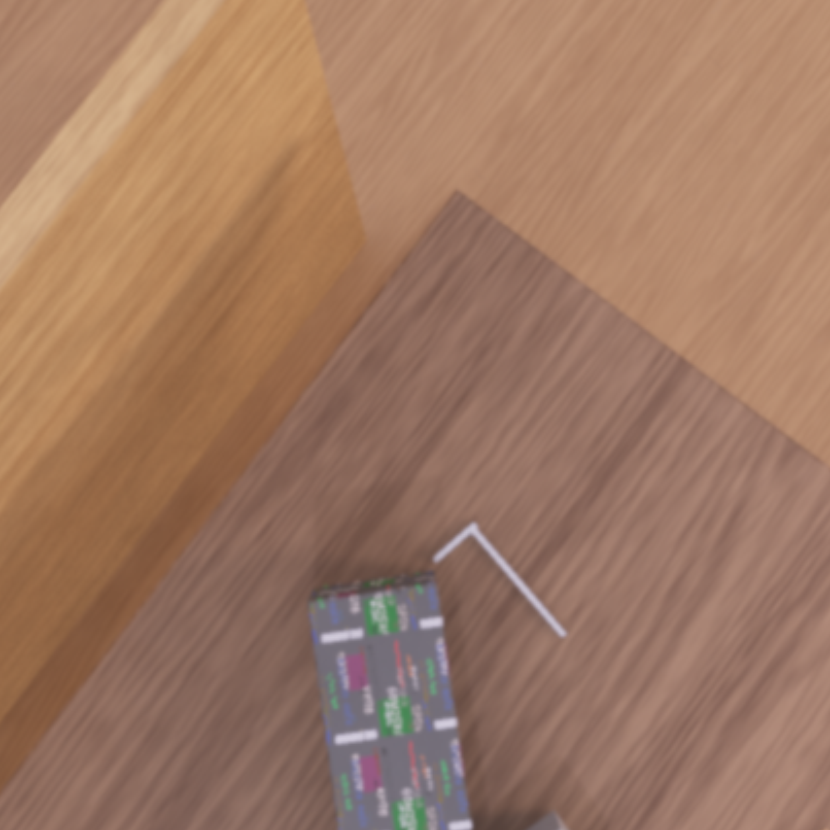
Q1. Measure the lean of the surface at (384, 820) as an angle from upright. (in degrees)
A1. 90 degrees.

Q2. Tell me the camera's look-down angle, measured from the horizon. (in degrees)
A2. 89 degrees.

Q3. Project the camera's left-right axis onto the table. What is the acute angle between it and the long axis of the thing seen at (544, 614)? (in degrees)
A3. 49 degrees.

